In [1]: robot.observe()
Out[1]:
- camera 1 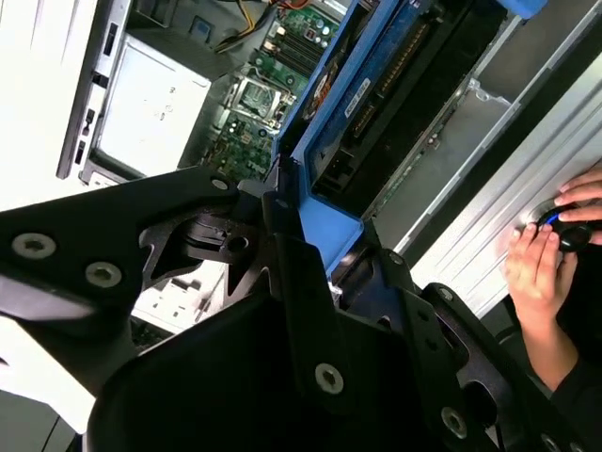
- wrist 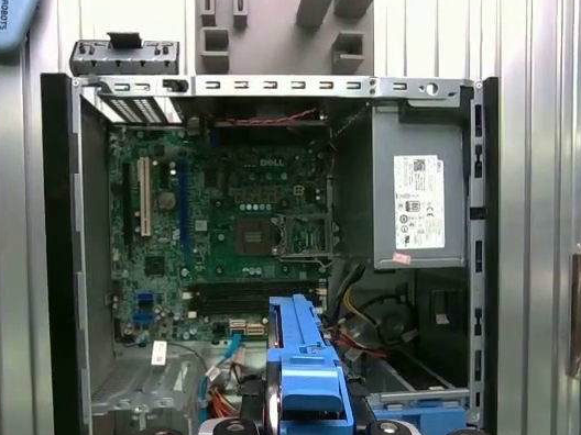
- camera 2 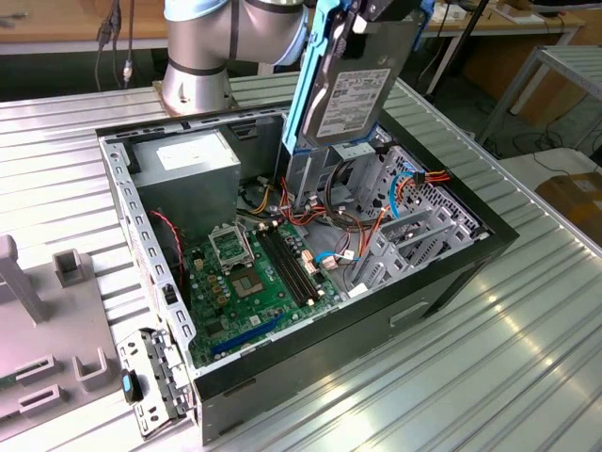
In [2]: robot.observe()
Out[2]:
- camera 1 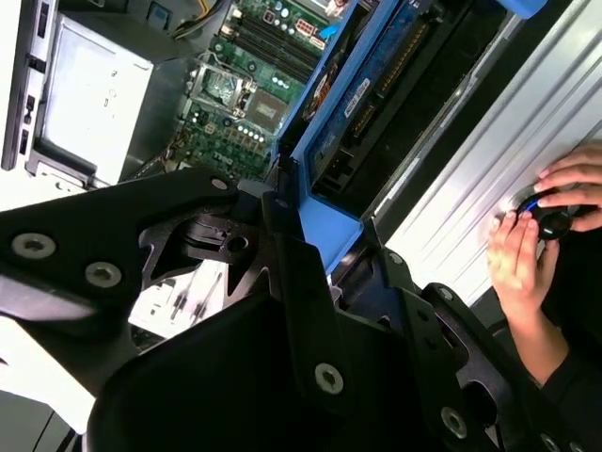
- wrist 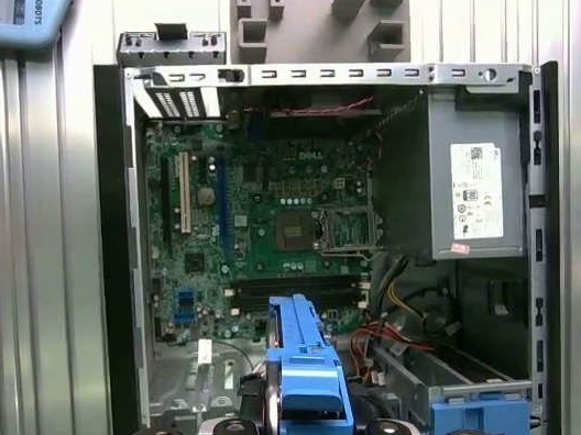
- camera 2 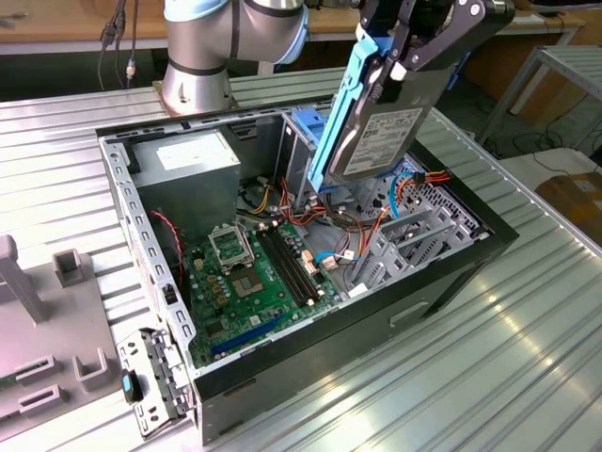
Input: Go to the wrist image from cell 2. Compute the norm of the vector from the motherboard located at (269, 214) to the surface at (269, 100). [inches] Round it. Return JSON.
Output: {"result_in": 6}
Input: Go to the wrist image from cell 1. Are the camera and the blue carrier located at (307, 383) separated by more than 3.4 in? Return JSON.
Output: {"result": true}
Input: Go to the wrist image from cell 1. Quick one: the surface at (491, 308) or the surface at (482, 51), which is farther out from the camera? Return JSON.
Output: {"result": "surface at (482, 51)"}
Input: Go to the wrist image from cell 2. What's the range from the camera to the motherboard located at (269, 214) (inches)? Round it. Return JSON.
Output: {"result_in": 19}
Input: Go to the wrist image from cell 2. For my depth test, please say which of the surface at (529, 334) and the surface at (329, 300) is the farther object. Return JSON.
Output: {"result": "surface at (329, 300)"}
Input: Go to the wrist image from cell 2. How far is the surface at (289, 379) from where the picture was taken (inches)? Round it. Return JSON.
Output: {"result_in": 5}
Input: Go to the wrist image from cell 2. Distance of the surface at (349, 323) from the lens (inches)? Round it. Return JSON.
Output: {"result_in": 19}
